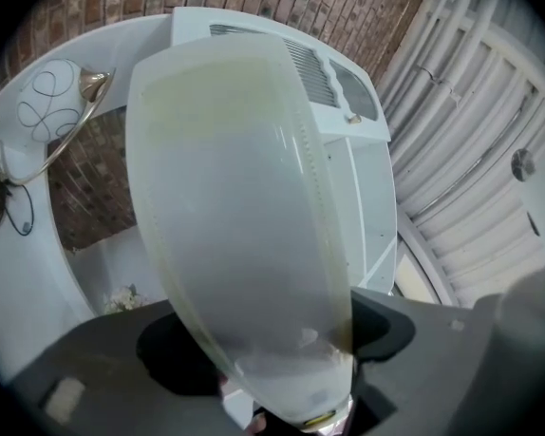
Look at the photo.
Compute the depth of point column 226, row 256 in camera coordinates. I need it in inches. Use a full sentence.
The camera depth at point column 226, row 256 is 2.5 inches.
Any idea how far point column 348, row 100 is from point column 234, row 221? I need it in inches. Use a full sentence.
The vector from point column 348, row 100 to point column 234, row 221 has a length of 15.7 inches.
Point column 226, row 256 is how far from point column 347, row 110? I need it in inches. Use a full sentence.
The distance separating point column 347, row 110 and point column 226, row 256 is roughly 14.0 inches.
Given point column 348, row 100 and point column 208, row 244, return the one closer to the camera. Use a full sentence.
Looking at point column 348, row 100 and point column 208, row 244, what sits nearer the lens is point column 208, row 244.
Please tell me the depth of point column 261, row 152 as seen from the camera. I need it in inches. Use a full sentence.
Point column 261, row 152 appears at a camera distance of 2.6 inches.
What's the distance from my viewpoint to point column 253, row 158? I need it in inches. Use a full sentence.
The camera depth at point column 253, row 158 is 2.6 inches.
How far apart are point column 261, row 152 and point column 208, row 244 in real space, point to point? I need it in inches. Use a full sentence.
Measured point to point, point column 261, row 152 and point column 208, row 244 are 2.0 inches apart.
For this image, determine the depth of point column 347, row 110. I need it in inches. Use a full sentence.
Along the camera's viewing axis, point column 347, row 110 is 9.5 inches out.
